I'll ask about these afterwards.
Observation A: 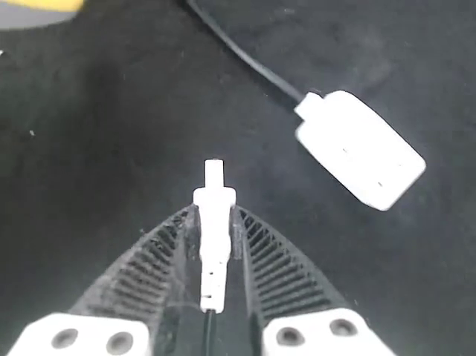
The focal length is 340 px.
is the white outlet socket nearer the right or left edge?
right
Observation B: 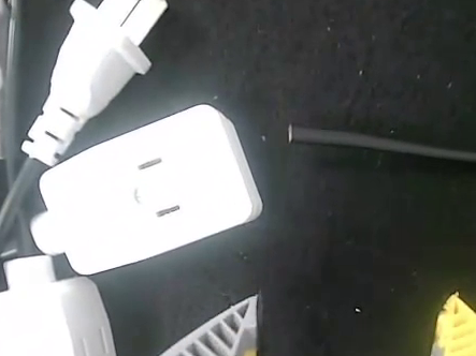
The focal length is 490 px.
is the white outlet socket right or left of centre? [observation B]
left
